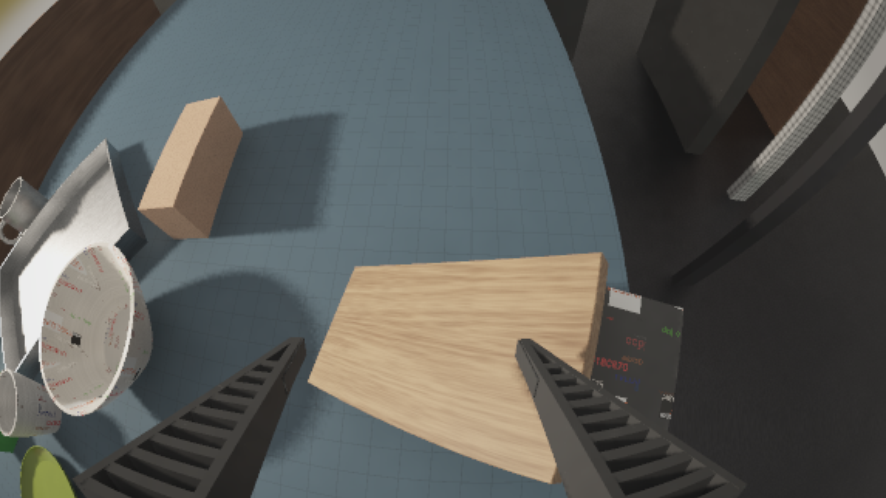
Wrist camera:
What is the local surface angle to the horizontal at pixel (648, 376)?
about 0 degrees
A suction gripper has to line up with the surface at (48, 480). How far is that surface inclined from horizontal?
about 0 degrees
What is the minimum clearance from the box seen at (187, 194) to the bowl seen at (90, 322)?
about 4.8cm
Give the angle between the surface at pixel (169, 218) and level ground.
about 90 degrees
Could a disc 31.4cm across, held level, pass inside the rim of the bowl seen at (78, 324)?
nope
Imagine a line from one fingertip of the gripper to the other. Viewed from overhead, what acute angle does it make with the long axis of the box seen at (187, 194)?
about 89 degrees
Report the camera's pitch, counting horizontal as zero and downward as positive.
about 65 degrees
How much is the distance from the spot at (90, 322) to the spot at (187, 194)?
about 20.4cm
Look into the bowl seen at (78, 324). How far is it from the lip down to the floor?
about 7.1cm
